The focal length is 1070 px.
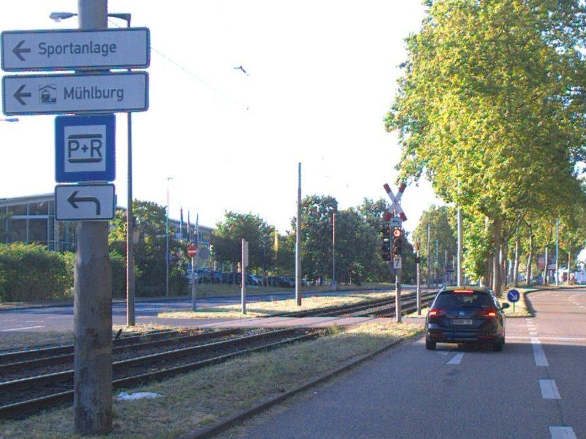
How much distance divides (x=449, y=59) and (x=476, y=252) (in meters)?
10.6

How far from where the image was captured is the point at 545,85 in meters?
55.8

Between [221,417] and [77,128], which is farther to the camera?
[77,128]

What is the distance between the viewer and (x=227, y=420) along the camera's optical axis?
11149mm

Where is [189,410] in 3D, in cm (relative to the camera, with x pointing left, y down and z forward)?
(111, 195, 1154)

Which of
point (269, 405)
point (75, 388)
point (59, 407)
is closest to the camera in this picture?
point (269, 405)

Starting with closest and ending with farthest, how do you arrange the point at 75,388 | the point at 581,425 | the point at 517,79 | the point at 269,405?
the point at 581,425 < the point at 269,405 < the point at 75,388 < the point at 517,79

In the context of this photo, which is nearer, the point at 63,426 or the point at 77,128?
the point at 63,426

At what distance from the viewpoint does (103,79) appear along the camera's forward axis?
9998mm

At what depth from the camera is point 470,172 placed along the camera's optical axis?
56.0 m

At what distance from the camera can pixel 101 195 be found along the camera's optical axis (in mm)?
9920

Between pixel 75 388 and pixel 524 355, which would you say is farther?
pixel 524 355

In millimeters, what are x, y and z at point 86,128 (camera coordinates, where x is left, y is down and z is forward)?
(2265, -949, 12066)

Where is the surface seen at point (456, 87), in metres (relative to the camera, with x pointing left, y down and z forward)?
(-8.49, -6.49, 55.30)

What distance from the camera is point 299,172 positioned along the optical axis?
64.0m

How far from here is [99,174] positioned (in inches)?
391

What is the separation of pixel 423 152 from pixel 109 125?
61071mm

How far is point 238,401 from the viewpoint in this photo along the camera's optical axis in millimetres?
12557

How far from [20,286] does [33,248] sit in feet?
11.0

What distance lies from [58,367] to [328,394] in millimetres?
8380

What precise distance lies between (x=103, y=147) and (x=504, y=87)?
47689 millimetres

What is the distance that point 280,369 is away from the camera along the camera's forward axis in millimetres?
16332

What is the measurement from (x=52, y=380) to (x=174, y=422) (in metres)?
6.93
